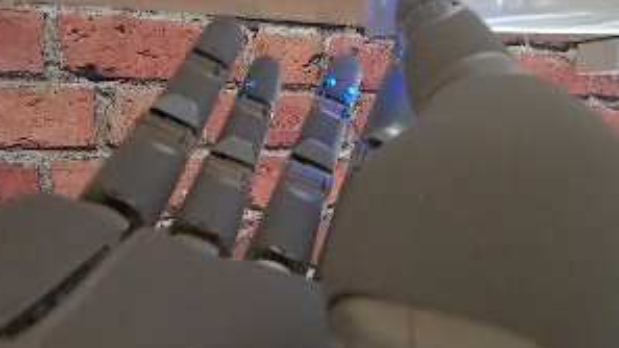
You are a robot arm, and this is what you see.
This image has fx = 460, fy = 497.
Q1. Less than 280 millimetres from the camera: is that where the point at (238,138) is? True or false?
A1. true

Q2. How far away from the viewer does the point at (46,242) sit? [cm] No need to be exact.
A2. approximately 7 centimetres

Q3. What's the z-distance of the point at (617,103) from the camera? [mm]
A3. approximately 773 millimetres

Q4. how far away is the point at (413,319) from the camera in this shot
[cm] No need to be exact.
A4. approximately 5 centimetres

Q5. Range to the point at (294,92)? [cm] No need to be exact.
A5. approximately 55 centimetres

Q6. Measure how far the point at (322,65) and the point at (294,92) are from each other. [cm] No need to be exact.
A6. approximately 5 centimetres

